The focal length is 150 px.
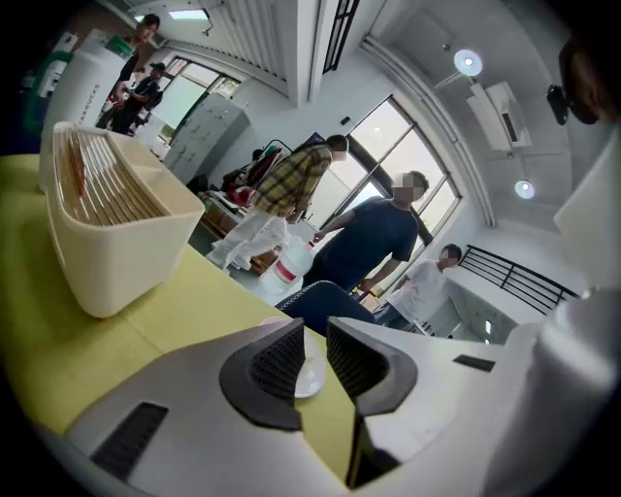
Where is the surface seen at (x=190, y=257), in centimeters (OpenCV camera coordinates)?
(-23.1, 2.0, 23.1)

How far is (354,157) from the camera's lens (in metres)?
2.81

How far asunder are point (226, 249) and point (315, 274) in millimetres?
752

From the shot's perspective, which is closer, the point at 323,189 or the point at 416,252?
the point at 323,189

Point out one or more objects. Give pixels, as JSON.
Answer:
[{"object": "plate", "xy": [310, 378]}]

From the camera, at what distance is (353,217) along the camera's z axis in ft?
3.70

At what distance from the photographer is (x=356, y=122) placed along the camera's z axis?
2345mm

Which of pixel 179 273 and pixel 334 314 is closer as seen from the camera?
pixel 179 273

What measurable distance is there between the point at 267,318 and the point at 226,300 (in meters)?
0.09

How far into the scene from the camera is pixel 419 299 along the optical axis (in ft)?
3.79

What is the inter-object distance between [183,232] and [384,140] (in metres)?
4.00

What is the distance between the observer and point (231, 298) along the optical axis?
241 millimetres

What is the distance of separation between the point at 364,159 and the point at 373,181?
1.669ft

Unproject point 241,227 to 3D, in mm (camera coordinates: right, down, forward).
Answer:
(-554, -151, 1067)

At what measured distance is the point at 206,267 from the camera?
24.7 cm

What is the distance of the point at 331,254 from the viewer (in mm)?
1097

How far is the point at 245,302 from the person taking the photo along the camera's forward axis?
261 millimetres

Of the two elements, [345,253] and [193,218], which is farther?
[345,253]
